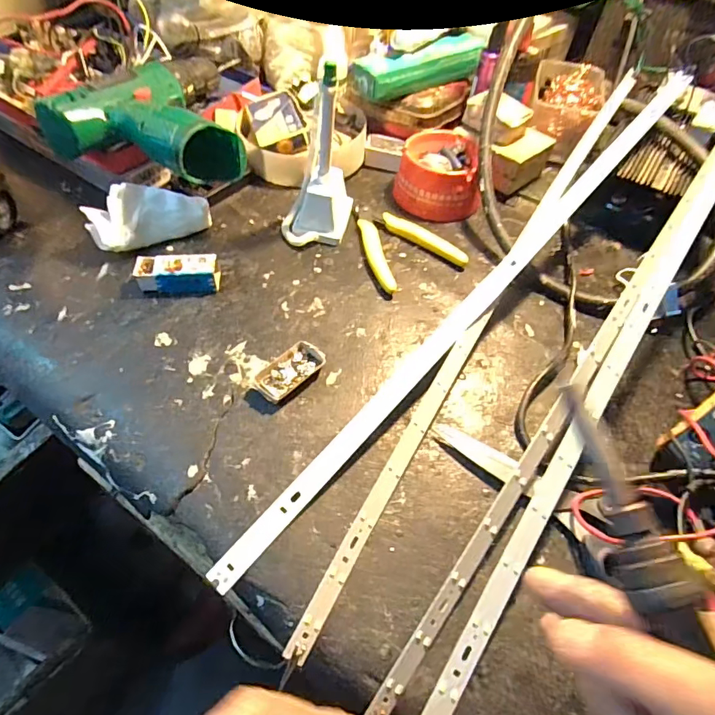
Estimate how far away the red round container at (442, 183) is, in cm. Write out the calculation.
Edges: (435, 129), (435, 222)
True span ≈ 9.2 cm
Span in the image = 222 - 129 = 93 px
Focal length ≈ 460 px
Distance = focal length · true span / span in the image = 460 · 9.2 / 93 = 45.5 cm
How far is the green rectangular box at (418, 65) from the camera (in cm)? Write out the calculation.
Edges: (348, 79), (485, 46)
True span ≈ 14.2 cm
Span in the image = √((485 - 348)² + (79 - 46)²) = 141 px
Distance = focal length · true span / span in the image = 460 · 14.2 / 141 = 46.3 cm
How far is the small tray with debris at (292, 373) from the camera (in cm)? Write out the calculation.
Edges: (260, 395), (318, 347)
True span ≈ 5.2 cm
Span in the image = √((318 - 260)² + (395 - 347)²) = 75 px
Distance = focal length · true span / span in the image = 460 · 5.2 / 75 = 31.9 cm
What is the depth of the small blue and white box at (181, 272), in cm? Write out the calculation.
Edges: (132, 276), (220, 275)
True span ≈ 7.0 cm
Span in the image = √((220 - 132)² + (276 - 275)²) = 88 px
Distance = focal length · true span / span in the image = 460 · 7.0 / 88 = 36.6 cm
